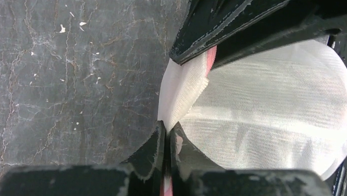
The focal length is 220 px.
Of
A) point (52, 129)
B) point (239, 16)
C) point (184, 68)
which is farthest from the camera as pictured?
point (52, 129)

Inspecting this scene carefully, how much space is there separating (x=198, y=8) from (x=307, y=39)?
0.061 m

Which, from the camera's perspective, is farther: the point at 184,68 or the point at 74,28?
the point at 74,28

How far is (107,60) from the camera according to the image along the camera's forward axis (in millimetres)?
272

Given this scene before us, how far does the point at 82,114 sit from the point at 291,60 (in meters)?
0.229

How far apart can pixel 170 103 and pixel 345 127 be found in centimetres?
13.7

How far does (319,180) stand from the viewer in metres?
0.034

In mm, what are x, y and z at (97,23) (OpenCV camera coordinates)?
(-97, -94, 274)

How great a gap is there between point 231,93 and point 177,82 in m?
0.056

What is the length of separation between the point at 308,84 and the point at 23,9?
0.318 meters

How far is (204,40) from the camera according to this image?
0.378ft

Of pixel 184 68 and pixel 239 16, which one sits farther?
pixel 184 68

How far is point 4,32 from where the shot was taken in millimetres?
256

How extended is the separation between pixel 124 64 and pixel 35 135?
0.446 feet

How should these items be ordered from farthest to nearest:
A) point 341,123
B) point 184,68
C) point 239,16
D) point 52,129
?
point 52,129
point 341,123
point 184,68
point 239,16

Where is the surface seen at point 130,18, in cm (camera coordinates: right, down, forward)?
(-5.6, -10.3, 28.1)

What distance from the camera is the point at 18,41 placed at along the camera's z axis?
0.846 feet

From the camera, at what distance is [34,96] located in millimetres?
256

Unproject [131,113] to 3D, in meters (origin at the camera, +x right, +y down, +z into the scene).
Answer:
(-0.053, 0.019, 0.272)

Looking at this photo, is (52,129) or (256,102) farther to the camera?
(52,129)

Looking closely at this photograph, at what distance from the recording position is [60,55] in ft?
0.867

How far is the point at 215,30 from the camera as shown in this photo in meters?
0.110

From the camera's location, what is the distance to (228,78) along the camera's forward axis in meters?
0.165
